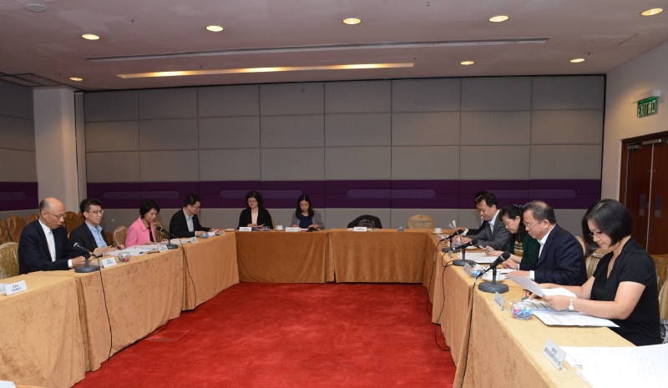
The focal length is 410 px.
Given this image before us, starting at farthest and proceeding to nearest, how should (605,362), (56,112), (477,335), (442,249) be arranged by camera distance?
(56,112) > (442,249) > (477,335) > (605,362)

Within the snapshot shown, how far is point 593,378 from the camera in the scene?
1260mm

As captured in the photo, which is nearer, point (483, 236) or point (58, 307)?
point (58, 307)

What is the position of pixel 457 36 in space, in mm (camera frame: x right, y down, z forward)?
(1395, -1776, 4641)

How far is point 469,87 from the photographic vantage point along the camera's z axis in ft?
21.9

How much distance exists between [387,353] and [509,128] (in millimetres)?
4827

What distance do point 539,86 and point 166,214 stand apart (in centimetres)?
666

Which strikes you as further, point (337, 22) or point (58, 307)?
point (337, 22)

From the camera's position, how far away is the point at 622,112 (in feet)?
19.3

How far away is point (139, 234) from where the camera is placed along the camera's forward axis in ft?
14.2

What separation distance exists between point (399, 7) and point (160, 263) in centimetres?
321

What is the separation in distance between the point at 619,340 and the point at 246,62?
17.2ft

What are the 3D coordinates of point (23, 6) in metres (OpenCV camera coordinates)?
(-2.71, -1.64, 3.61)

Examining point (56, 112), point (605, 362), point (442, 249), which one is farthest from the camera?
point (56, 112)

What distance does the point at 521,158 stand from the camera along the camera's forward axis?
6688 millimetres

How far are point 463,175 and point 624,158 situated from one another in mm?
2243

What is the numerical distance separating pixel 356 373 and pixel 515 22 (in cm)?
368

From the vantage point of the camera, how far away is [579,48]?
16.5 feet

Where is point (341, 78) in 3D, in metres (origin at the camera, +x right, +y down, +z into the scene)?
(0.13, -1.88, 6.73)

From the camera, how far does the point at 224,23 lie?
4164 millimetres

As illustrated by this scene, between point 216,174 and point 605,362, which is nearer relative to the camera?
point 605,362

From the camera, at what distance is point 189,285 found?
4219 millimetres

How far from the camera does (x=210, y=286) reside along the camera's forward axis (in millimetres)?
4645
